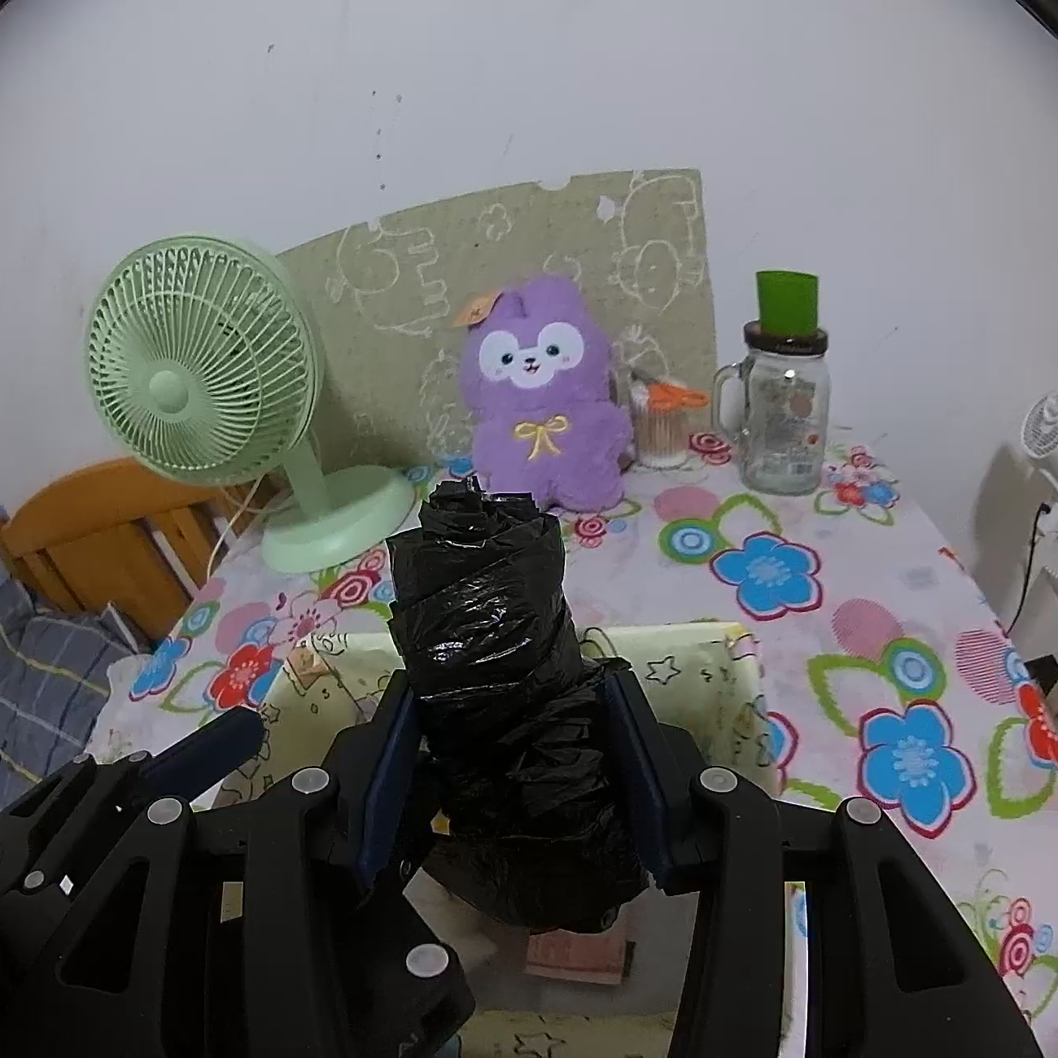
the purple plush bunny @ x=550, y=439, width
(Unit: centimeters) 12
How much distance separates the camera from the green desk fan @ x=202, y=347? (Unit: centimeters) 27
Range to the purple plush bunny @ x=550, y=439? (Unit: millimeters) 395
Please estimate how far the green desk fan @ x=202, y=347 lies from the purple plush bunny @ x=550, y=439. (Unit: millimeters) 276
